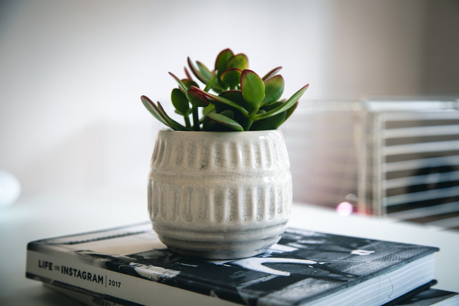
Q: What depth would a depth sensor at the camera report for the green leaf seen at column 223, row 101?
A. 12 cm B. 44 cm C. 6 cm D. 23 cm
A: B. 44 cm
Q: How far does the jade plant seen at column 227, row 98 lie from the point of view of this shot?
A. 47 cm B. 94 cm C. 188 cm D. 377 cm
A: A. 47 cm
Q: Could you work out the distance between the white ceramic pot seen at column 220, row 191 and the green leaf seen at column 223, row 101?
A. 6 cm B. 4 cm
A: A. 6 cm
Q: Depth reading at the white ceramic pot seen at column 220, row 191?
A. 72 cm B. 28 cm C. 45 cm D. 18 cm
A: C. 45 cm
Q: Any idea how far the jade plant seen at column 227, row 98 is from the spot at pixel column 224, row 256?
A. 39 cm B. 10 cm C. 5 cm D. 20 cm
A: B. 10 cm
